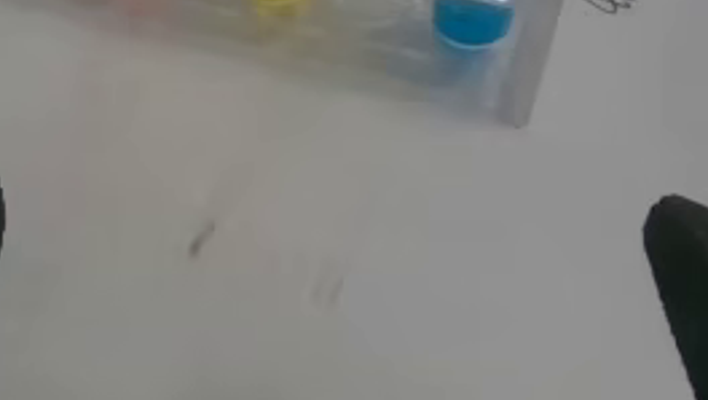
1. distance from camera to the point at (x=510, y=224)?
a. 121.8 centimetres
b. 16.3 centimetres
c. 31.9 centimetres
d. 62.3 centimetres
c
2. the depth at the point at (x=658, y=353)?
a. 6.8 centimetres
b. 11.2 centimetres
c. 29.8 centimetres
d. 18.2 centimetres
c
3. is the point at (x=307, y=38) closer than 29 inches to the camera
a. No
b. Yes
b
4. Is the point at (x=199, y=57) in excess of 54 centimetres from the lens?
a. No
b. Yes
a
